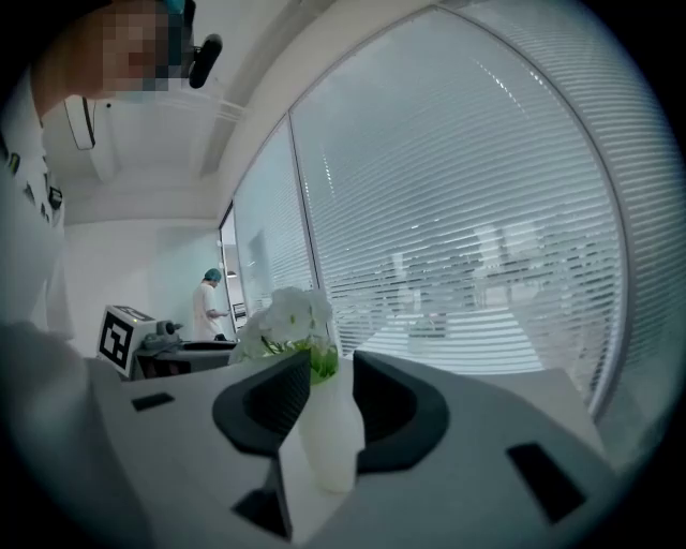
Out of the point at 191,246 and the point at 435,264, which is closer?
the point at 435,264

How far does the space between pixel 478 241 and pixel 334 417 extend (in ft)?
1.949

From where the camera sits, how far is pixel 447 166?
0.381m

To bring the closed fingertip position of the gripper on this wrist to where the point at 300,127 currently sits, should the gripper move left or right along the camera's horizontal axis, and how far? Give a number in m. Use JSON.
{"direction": "left", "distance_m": 0.231}

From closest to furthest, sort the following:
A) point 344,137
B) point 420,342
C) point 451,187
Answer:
point 451,187
point 420,342
point 344,137

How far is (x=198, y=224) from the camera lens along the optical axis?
1.916m

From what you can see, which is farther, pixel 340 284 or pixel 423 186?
pixel 340 284

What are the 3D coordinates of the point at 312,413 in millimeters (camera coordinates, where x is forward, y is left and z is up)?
(344, 75, -378)

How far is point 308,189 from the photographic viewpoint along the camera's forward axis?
0.761 m

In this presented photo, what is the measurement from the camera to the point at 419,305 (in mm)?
493

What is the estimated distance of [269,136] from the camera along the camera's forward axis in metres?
0.967

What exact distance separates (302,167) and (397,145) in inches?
20.42

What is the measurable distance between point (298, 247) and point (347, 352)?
0.587 m

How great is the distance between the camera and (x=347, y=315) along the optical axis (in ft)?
2.257

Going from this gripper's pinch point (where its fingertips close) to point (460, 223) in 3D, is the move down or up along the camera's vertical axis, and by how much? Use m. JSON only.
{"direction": "up", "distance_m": 0.187}

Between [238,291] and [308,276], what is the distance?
6.242 ft

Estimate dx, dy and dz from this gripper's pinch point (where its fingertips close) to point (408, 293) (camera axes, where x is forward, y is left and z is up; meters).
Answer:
(0.407, -0.234, -0.022)

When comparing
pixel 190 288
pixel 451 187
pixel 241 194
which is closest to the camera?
pixel 451 187

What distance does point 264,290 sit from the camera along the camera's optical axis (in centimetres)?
117.3

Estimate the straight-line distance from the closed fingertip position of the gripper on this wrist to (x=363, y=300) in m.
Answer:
0.537

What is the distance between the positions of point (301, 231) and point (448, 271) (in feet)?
2.235

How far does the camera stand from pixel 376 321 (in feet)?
1.972

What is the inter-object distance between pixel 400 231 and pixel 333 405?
56.2 centimetres

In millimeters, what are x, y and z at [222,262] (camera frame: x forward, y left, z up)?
(2077, 1747, 128)

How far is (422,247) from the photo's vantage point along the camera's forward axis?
468 millimetres

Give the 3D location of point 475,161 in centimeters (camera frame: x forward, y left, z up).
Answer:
(32.6, -38.0, 31.0)

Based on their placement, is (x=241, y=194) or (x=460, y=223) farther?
(x=241, y=194)
